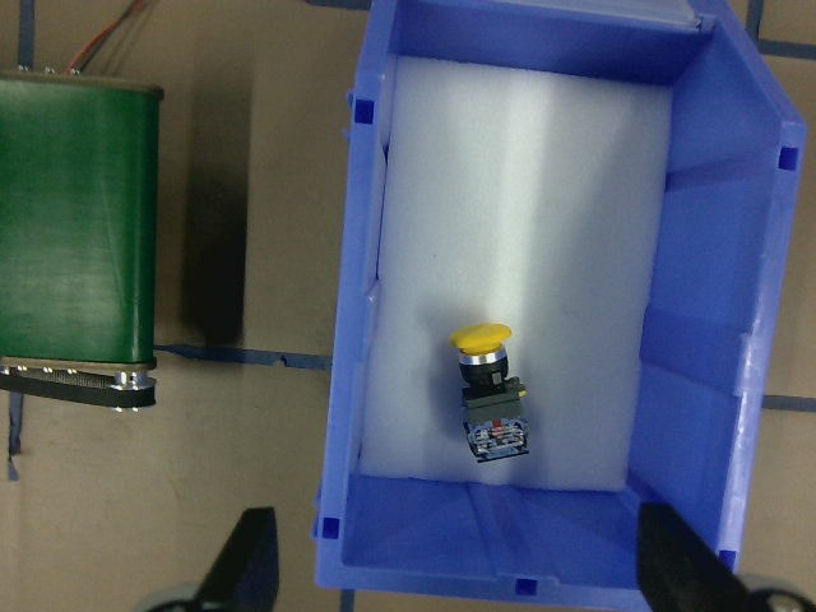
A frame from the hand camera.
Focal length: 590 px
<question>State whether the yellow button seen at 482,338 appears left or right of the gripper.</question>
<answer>right</answer>
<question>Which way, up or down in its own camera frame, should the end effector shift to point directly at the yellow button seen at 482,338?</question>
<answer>up</answer>
